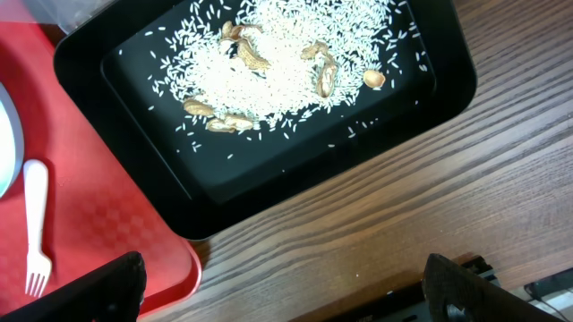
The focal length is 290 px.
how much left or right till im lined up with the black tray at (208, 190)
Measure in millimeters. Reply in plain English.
Probably 74 mm left.
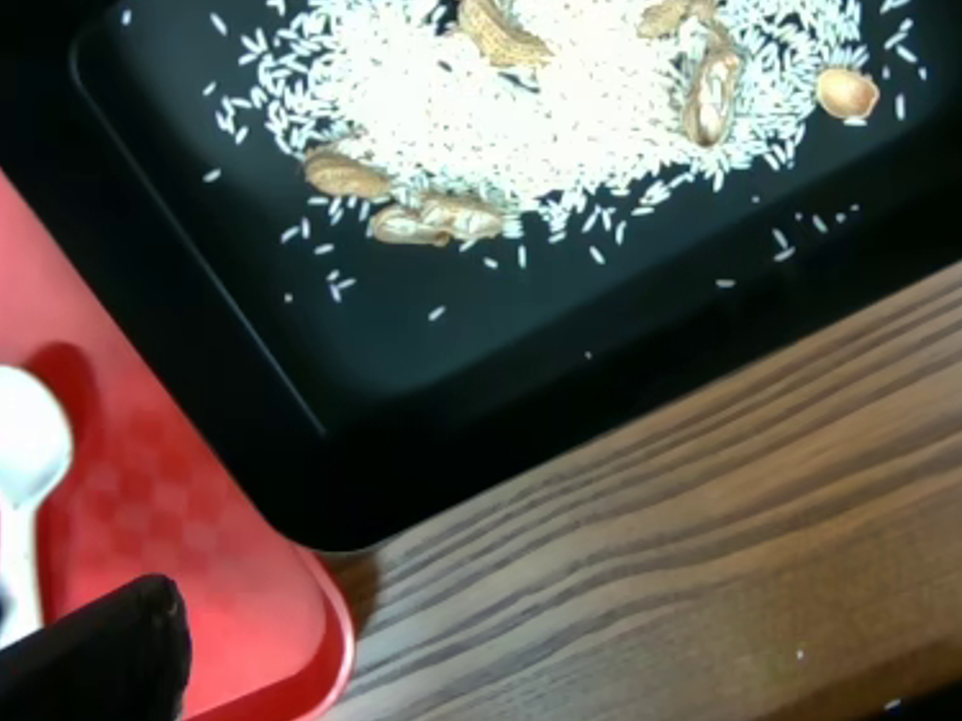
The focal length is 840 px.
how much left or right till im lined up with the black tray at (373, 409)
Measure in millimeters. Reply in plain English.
Probably 73 mm left.
